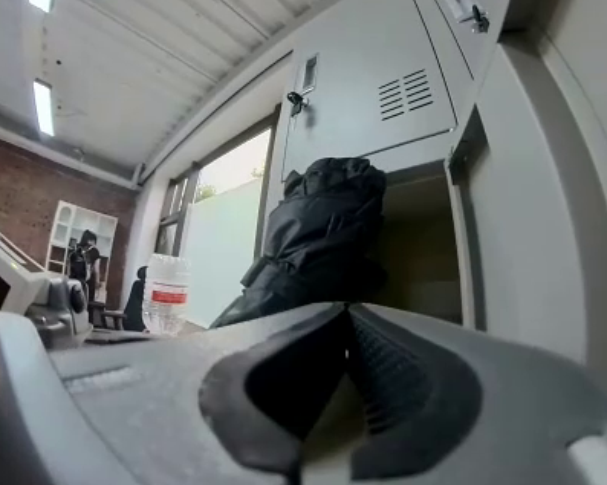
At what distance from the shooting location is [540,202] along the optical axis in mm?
58

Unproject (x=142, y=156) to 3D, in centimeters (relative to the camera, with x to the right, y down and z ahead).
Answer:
(-281.9, -132.4, 348.9)

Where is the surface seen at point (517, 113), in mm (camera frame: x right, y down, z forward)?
(86, -48, 59)

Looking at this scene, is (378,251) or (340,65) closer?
(340,65)

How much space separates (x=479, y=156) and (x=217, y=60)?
2253mm

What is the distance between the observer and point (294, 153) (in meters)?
0.346

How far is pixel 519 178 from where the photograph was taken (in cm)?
7.0

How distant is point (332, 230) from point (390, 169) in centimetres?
11.2

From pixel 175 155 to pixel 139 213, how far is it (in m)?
1.450

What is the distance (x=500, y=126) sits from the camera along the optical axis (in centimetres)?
7.5

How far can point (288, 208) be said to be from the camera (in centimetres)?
19.3

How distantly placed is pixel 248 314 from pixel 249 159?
85.09 inches

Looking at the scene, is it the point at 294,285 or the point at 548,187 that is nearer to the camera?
the point at 548,187

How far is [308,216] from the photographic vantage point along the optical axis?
0.182 m

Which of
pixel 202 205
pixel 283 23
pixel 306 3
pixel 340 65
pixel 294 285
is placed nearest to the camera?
pixel 294 285

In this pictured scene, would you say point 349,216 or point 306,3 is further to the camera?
point 306,3

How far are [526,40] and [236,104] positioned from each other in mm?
2165

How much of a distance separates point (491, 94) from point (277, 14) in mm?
1869

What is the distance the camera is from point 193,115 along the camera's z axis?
2151 millimetres

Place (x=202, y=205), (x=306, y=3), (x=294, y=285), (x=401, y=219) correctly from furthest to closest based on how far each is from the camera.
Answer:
(x=202, y=205)
(x=306, y=3)
(x=401, y=219)
(x=294, y=285)

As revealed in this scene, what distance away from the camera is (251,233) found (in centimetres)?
180.0

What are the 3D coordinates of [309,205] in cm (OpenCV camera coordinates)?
(0.5, -2.9, 18.6)

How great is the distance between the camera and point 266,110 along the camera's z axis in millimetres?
1826
